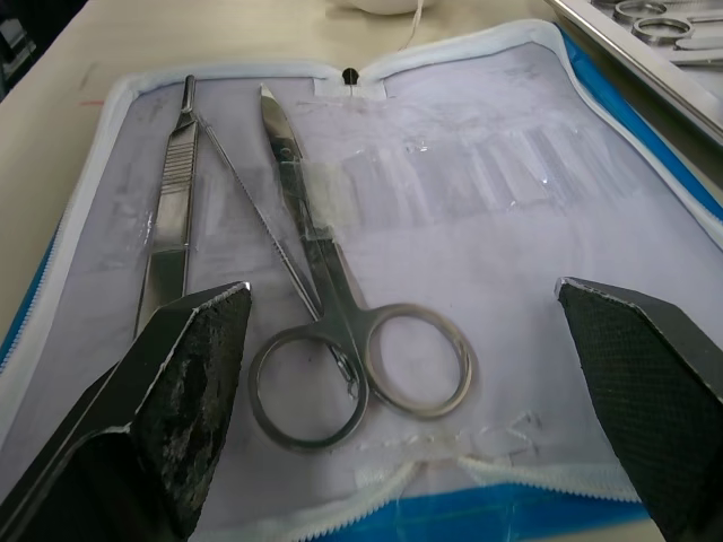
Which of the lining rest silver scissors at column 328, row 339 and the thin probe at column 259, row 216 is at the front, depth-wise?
lining rest silver scissors
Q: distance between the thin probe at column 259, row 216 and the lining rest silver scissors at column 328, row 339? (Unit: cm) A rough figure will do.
4
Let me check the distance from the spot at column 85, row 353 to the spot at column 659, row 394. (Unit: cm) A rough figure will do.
11
